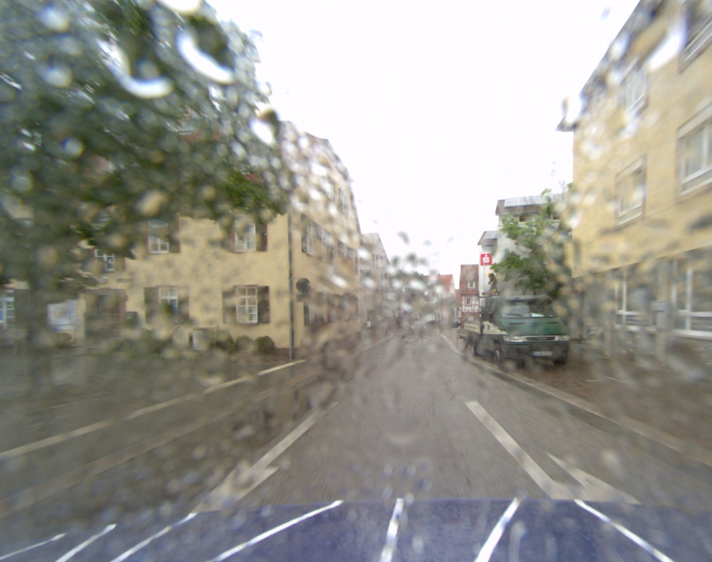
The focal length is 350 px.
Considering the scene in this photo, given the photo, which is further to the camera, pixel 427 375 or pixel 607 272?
pixel 607 272

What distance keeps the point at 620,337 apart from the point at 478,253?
87.0 ft

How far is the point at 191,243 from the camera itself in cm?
1620

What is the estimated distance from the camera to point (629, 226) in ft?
33.9

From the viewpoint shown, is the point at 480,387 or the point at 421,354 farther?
the point at 421,354

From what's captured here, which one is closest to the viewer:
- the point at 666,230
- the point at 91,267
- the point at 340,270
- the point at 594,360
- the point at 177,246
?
the point at 91,267

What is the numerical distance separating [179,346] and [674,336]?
16.9m

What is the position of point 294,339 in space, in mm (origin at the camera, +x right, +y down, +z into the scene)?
(-2391, 2386, 14106)

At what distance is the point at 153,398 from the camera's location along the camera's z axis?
26.3 ft

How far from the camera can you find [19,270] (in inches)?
221

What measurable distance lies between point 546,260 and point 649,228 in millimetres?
12441

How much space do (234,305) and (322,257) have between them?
4.72 meters

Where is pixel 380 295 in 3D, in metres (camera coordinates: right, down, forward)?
(4.61, 2.62, 60.93)

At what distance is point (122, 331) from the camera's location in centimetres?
1589

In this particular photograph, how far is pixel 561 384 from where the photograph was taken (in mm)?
7444

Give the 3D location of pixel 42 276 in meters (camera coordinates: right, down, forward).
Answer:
(-5.03, -0.01, 6.44)

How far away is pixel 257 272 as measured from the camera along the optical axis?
1473cm

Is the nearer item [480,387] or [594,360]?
[480,387]

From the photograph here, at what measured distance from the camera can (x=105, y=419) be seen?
641 centimetres

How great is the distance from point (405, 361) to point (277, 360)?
505 cm

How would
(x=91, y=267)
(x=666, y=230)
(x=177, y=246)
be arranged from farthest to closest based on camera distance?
(x=177, y=246), (x=666, y=230), (x=91, y=267)

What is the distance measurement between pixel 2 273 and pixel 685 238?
1360 cm

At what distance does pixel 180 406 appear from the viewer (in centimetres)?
725
